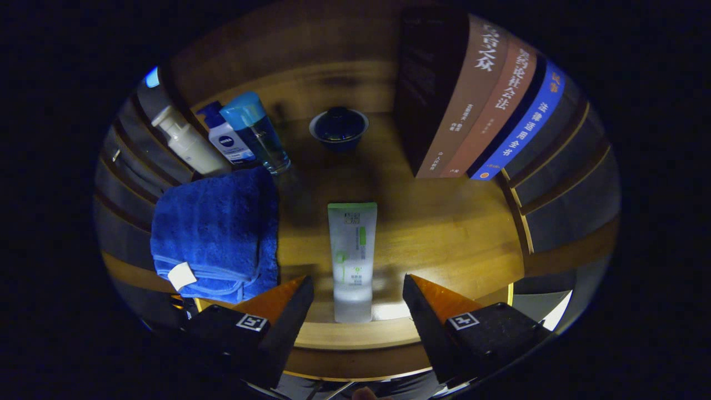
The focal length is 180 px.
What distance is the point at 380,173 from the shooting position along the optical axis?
0.771 ft

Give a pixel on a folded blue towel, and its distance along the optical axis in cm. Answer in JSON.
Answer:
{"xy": [216, 231], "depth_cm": 13.8}

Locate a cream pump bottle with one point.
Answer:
(186,142)

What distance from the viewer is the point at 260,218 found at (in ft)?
0.567

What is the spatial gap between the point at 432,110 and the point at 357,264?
19.0 centimetres

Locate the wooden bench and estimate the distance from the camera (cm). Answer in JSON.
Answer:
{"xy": [445, 233], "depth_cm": 20.0}

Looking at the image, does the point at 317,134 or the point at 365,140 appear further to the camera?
the point at 365,140

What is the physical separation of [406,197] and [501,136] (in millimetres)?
147

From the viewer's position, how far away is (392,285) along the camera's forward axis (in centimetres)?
17.8

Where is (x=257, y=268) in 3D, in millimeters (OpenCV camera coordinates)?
(-102, 70, 152)

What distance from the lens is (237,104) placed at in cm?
10.9

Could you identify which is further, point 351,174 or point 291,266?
point 351,174

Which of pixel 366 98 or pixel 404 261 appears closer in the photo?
pixel 404 261

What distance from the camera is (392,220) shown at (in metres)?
0.209

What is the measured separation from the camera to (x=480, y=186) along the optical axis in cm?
22.5

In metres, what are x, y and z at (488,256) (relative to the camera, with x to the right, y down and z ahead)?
(0.167, 0.073, 0.185)

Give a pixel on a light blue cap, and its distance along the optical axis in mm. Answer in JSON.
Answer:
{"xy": [244, 111], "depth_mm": 118}

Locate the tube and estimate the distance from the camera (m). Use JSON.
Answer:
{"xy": [353, 260], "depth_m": 0.182}

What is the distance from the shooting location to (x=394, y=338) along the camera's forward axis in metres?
0.151

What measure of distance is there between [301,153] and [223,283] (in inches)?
8.84

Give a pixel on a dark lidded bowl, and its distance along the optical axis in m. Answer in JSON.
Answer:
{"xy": [339, 127], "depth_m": 0.205}

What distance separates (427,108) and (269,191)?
20.6 cm

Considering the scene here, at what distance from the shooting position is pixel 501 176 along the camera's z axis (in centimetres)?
21.8
